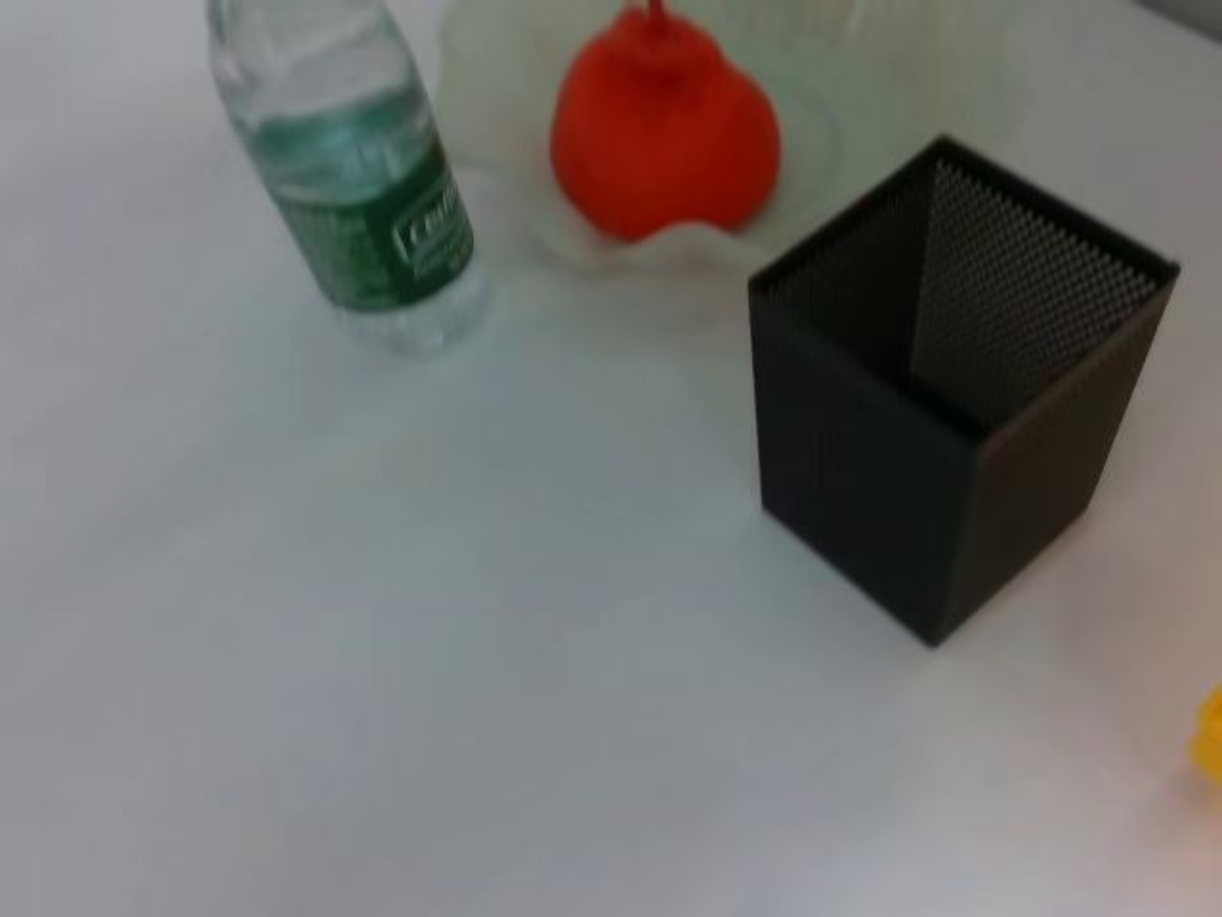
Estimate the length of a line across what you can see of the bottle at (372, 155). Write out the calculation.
Actual span: about 5.7 cm
Edge pixels: (267, 194), (436, 133)
Span in the image = sqrt((436 - 267)^2 + (194 - 133)^2) = 180 px
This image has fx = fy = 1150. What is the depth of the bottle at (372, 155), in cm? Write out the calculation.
Depth = focal length * actual span / span in the image = 1150 * 5.7 / 180 = 36.4 cm
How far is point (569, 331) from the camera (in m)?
0.424
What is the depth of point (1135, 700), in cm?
32.2
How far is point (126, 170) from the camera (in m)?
0.509
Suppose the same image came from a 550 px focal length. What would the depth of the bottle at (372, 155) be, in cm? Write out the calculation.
Depth = focal length * actual span / span in the image = 550 * 5.7 / 180 = 17.4 cm
